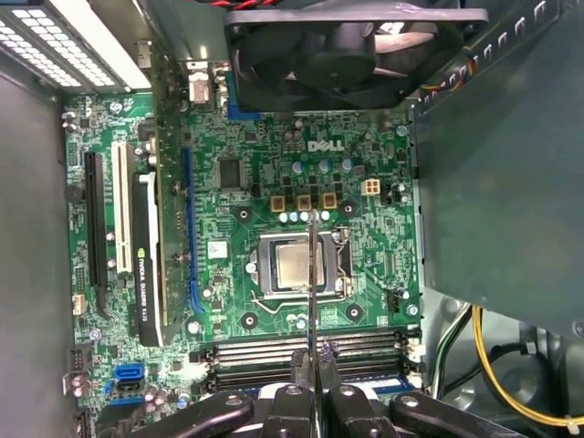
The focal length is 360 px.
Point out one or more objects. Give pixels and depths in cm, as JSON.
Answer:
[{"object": "fan", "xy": [356, 46], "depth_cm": 14.9}, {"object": "processor socket", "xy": [297, 265], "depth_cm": 25.3}]

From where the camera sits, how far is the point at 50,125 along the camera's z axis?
237 millimetres

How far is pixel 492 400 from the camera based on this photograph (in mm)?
278

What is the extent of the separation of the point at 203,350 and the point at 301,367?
0.424ft

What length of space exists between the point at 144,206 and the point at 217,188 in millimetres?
77

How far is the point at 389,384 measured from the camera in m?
0.24

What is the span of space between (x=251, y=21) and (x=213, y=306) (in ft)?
0.61

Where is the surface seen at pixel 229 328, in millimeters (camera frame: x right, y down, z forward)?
(-43, 74, 254)

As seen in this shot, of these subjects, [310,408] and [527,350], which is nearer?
[310,408]

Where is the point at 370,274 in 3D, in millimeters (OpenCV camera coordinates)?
(58, 37, 263)

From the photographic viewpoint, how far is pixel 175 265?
20.4 cm

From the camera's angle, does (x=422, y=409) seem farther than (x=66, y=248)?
No

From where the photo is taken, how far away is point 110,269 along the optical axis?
245 millimetres

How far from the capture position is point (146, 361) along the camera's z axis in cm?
24.8

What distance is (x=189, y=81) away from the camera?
0.23 metres

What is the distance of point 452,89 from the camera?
8.68 inches

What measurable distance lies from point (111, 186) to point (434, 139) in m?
0.22

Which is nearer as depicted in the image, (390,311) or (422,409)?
(422,409)
